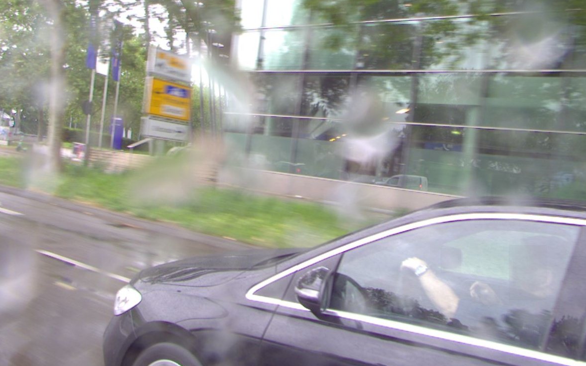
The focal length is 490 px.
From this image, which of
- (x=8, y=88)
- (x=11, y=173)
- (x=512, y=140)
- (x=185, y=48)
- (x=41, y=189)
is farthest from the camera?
(x=8, y=88)

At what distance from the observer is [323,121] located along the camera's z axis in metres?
21.1

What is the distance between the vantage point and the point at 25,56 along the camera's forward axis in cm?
5151

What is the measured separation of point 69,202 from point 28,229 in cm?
334

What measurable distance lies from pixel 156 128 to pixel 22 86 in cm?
3561

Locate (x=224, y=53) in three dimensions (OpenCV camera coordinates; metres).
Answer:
(-1.83, -3.39, 13.36)

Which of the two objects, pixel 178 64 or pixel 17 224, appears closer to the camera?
pixel 17 224

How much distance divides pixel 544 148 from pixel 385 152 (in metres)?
17.7

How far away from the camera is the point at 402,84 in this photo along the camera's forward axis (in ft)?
89.9

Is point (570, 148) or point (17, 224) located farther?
point (570, 148)

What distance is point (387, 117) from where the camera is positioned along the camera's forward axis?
62.5ft

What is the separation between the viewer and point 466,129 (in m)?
17.7

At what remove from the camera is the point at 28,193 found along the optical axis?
12.8 metres

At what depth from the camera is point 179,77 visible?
43.8ft

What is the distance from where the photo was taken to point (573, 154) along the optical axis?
1569cm

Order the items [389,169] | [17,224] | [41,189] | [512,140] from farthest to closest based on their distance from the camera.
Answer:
1. [389,169]
2. [512,140]
3. [41,189]
4. [17,224]

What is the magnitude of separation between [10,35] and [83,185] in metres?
34.4

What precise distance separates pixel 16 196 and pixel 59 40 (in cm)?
496

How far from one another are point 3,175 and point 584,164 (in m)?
18.0

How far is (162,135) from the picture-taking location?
13.1 meters

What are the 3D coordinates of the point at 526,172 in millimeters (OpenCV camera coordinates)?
(7985, -350, 16493)

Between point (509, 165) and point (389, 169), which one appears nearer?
point (509, 165)

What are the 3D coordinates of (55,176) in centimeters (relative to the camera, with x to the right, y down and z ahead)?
(-734, -22, 1553)
